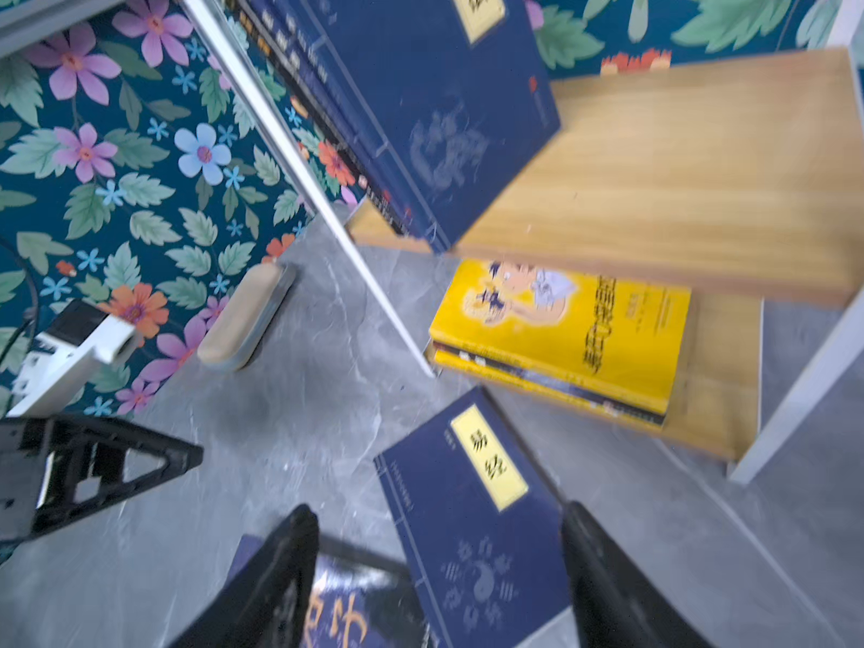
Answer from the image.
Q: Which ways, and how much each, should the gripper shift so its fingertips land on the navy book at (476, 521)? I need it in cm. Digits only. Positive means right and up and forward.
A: (3.9, -20.5, 14.3)
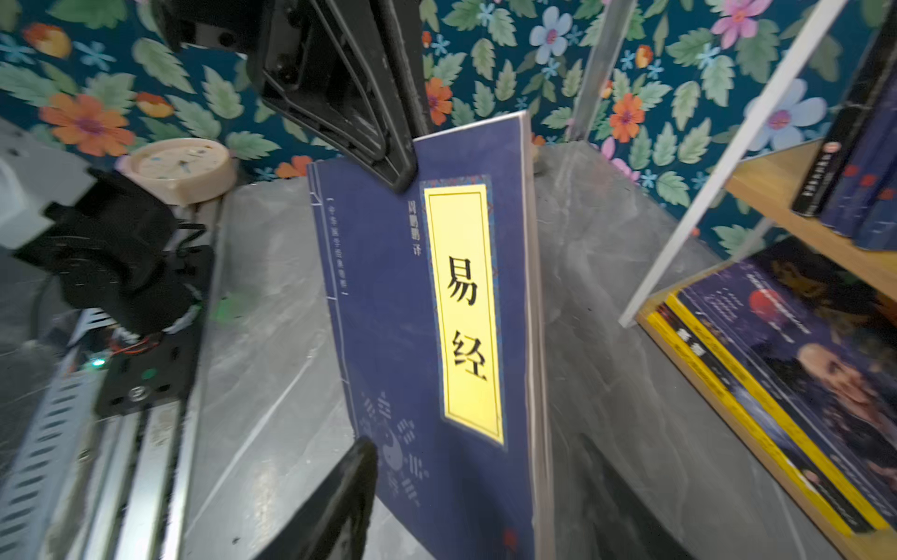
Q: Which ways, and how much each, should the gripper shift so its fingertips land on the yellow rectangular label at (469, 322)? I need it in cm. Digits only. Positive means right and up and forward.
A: (0.2, 2.1, 3.2)
